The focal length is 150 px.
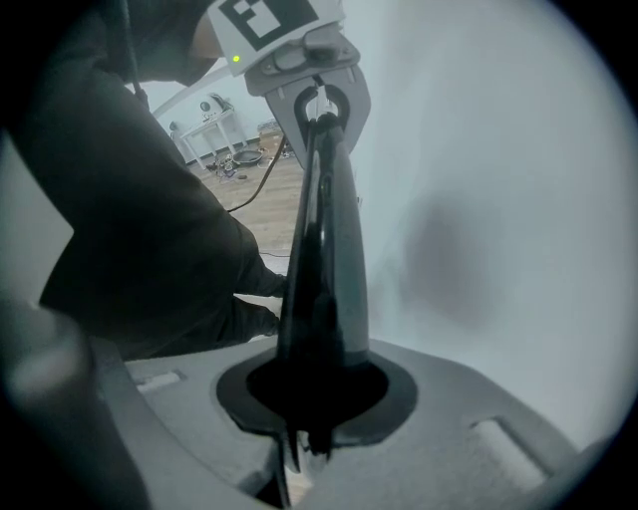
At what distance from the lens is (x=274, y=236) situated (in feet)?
4.85

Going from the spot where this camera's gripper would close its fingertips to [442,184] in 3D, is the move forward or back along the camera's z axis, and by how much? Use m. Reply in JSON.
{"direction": "forward", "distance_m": 0.080}

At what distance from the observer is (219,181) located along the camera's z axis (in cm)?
193.6

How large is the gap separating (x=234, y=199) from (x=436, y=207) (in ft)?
6.92

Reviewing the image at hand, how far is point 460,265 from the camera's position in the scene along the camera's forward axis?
16.7 centimetres

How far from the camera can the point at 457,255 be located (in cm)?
17.2

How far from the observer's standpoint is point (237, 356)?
0.07 metres

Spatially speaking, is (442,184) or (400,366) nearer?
(400,366)

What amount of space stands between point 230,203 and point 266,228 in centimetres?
72.3

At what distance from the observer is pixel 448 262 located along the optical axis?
194 mm

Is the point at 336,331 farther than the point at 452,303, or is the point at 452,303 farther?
the point at 452,303

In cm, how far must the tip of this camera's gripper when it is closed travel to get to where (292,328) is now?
4.1

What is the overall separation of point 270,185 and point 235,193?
0.50m

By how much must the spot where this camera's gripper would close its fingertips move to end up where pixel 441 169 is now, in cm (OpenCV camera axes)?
(19.8, -19.1, 7.5)

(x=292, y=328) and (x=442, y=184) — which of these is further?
(x=442, y=184)

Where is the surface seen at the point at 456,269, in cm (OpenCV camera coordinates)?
(19.6, 1.9, 17.4)

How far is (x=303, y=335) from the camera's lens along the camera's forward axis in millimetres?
69

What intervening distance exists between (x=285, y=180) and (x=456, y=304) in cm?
201.4

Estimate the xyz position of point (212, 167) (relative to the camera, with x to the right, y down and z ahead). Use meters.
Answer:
(-1.838, -1.505, 1.999)

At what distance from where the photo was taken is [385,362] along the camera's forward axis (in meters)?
0.06

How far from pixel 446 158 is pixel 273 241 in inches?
57.20

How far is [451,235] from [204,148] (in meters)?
3.71

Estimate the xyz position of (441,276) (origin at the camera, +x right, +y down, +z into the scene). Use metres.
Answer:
(0.201, 0.034, 0.211)

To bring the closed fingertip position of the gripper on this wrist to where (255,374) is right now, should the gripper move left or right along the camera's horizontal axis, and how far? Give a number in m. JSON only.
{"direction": "left", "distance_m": 0.026}

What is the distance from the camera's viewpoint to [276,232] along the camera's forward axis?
149.3 centimetres
